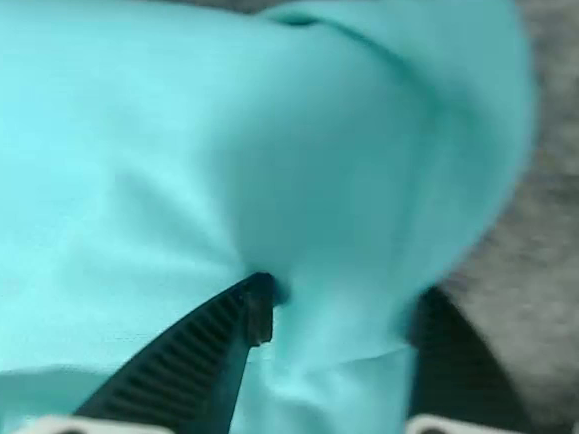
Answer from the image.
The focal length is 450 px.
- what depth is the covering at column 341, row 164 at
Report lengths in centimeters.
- 9cm
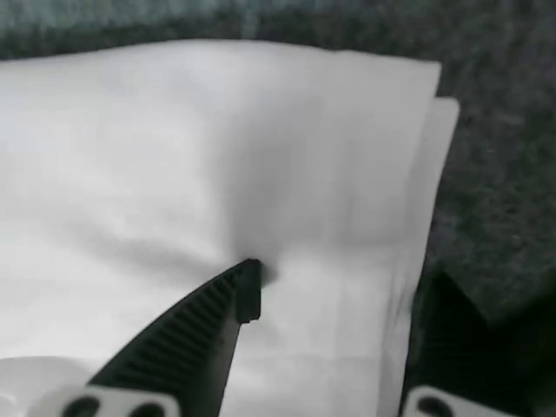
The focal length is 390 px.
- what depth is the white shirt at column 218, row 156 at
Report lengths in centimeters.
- 10cm
